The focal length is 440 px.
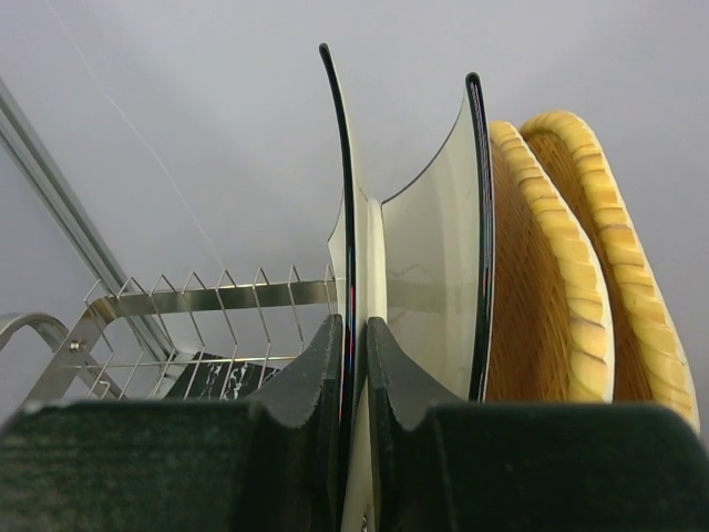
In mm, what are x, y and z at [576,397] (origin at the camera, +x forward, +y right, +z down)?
(112, 57, 33)

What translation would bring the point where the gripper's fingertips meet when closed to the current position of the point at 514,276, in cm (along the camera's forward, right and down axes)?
(2.5, 6.4, -1.7)

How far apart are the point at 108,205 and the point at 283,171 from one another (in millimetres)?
303

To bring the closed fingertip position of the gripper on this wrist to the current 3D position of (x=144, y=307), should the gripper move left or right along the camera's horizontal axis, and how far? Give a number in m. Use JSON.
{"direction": "left", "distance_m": 0.193}

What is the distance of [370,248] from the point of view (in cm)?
15.5

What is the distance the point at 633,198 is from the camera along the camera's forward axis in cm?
37.3

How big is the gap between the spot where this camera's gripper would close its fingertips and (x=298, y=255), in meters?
0.407

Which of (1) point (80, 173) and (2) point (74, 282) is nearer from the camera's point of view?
(1) point (80, 173)

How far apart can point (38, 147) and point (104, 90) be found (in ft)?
0.568

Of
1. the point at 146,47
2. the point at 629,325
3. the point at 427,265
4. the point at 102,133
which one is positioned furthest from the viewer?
the point at 102,133

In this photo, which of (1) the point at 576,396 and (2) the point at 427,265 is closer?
(1) the point at 576,396

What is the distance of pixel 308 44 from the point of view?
37.2 centimetres

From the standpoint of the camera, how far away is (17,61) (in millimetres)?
486

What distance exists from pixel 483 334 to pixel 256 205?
42.2 cm

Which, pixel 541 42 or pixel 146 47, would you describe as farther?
pixel 146 47

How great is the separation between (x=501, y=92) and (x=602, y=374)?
29.7cm

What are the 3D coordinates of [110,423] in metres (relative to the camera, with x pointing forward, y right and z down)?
(0.033, -0.019, 0.012)

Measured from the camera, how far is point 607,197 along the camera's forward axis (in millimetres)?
151

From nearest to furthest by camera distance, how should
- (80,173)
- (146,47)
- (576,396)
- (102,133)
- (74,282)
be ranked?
(576,396)
(146,47)
(102,133)
(80,173)
(74,282)

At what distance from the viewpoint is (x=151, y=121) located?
47.9cm

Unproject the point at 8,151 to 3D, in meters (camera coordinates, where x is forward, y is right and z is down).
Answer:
(0.549, -0.449, -0.153)

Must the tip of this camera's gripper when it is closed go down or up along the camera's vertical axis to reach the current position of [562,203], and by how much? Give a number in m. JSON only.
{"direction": "up", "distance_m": 0.041}

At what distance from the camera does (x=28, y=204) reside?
1.910 feet

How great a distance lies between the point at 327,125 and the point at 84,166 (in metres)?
0.362

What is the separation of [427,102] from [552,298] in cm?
27.2

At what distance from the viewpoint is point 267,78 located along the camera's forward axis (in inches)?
15.86

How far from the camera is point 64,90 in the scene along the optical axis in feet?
1.609
